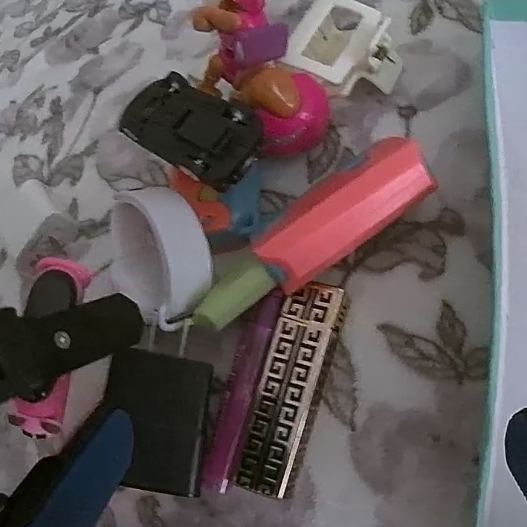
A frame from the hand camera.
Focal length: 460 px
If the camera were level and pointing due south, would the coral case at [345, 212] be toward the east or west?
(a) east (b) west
b
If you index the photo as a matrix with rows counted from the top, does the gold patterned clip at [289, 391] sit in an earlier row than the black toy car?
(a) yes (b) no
b
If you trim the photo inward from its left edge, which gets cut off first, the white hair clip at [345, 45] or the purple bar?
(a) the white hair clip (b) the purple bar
b
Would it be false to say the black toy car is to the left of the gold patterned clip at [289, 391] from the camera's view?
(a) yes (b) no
b
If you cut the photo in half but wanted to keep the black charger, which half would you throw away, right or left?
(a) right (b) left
a
